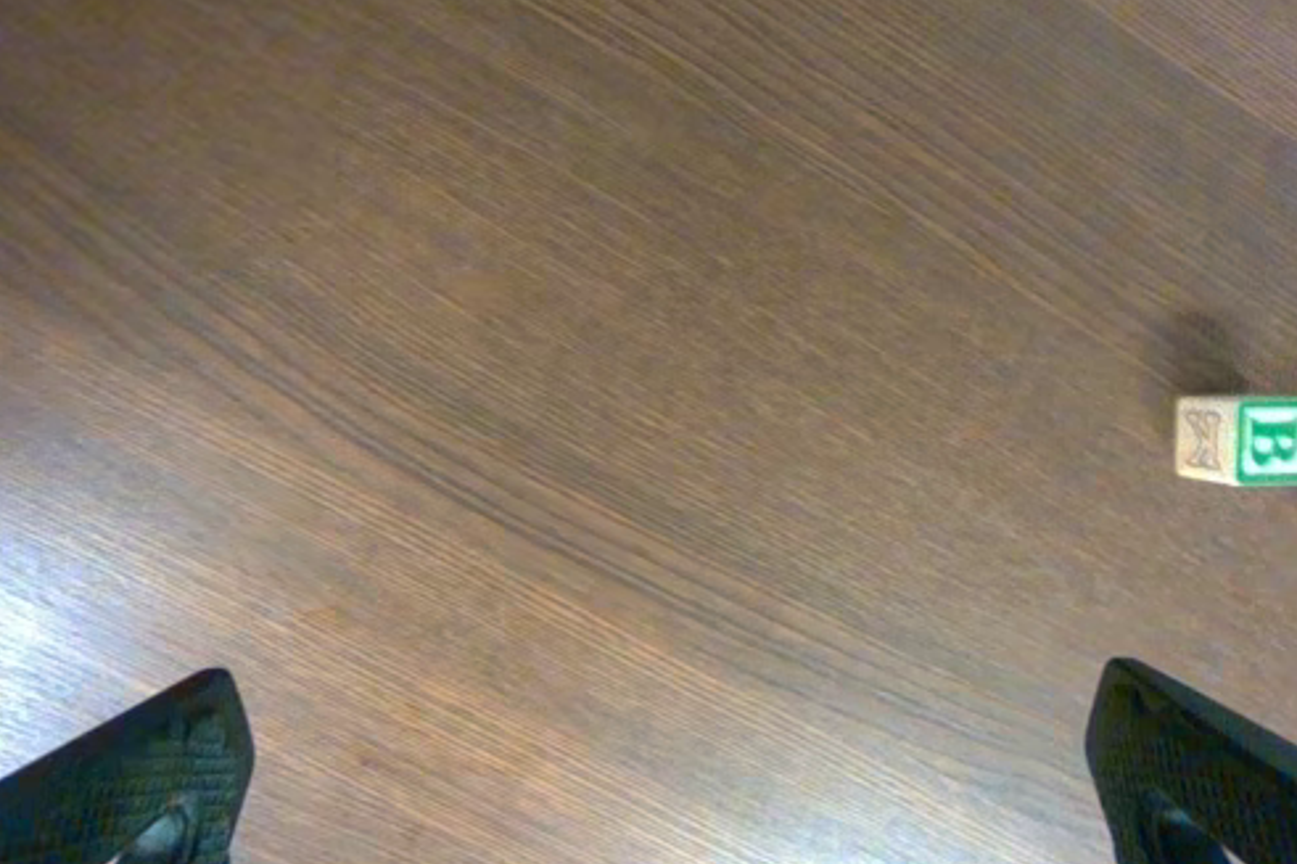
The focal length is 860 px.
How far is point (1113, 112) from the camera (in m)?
0.32
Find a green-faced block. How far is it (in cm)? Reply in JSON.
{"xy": [1274, 418], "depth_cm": 29.5}
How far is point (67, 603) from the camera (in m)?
0.29
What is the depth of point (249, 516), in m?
0.29
